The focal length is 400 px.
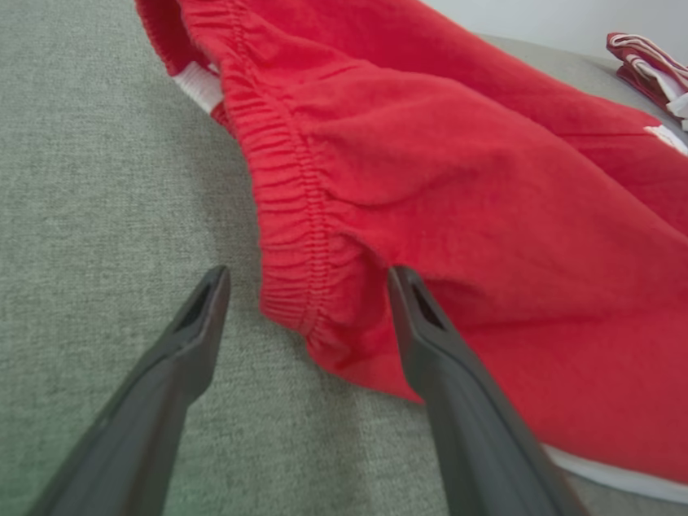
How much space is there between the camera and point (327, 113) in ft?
0.36

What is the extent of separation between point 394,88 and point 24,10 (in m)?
0.19

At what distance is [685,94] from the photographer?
322 mm

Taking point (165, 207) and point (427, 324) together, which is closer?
point (427, 324)

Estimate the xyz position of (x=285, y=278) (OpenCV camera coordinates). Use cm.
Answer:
(-1.5, 0.5, 10.2)

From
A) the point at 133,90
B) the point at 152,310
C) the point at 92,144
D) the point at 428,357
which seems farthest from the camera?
the point at 133,90

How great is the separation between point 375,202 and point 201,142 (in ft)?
0.25

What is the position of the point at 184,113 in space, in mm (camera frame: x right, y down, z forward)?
(-64, -58, 151)

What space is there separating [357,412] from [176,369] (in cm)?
5.6

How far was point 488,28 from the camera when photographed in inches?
20.95

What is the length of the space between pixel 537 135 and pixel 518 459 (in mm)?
96

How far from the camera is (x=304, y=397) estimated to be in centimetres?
10.9

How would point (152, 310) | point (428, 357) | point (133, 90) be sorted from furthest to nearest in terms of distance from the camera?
point (133, 90), point (152, 310), point (428, 357)

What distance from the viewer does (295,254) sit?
101mm

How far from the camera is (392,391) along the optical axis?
0.11 m

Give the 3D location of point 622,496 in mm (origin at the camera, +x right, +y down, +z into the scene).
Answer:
(86, 74, 131)

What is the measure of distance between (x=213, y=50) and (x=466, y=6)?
1.641 ft

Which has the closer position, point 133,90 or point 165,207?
point 165,207

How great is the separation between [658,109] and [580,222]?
0.32 metres

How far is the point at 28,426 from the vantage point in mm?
84

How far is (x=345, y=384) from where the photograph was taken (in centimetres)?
11.5

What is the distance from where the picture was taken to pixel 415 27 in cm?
13.5

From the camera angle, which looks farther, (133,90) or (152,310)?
(133,90)
